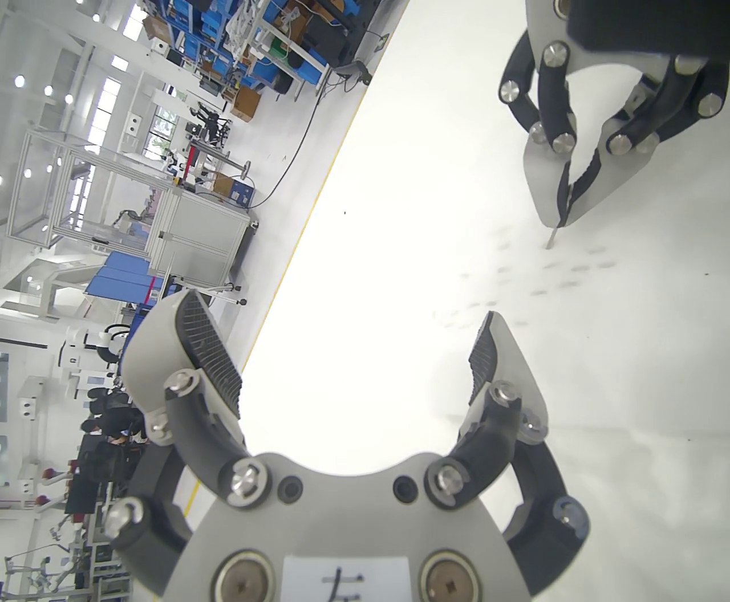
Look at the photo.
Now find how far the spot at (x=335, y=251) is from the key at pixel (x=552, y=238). approx. 0.261 m
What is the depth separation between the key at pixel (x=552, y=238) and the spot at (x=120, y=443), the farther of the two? approx. 3.866 m
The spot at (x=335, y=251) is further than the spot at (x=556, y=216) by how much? approx. 0.223 m
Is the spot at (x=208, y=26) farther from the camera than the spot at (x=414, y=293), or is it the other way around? the spot at (x=208, y=26)
